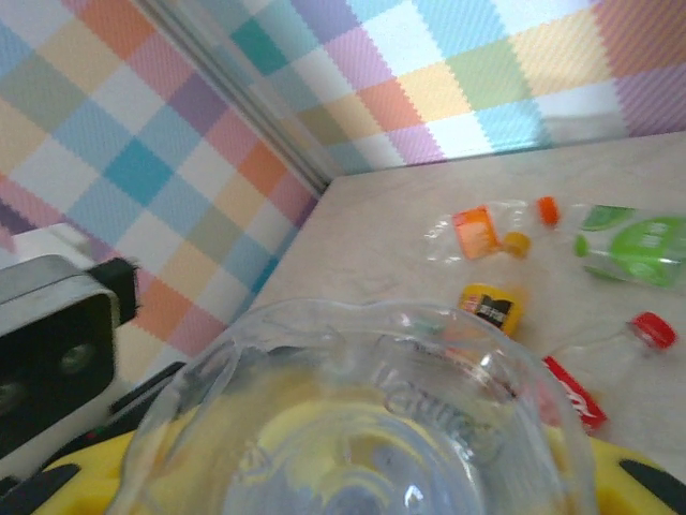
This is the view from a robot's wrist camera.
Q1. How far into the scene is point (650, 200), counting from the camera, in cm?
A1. about 43.1 centimetres

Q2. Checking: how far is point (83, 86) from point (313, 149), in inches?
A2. about 16.4 inches

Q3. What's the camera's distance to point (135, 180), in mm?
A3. about 721 millimetres

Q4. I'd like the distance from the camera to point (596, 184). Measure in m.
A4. about 0.483 metres

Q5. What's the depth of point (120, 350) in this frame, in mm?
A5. about 722 millimetres

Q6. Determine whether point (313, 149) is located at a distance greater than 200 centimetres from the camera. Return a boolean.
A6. false

